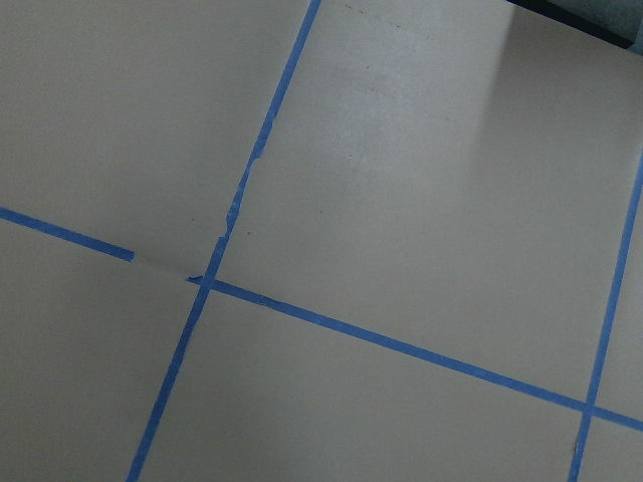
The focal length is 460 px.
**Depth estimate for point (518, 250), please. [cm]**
Estimated at 48.2 cm.

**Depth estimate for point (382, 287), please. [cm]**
45.9 cm, roughly.

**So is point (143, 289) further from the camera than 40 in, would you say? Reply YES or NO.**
NO

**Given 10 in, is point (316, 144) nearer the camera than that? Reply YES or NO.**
NO

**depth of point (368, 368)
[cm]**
Looks like 44.7 cm.

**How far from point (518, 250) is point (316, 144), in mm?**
Best guess: 236 mm.

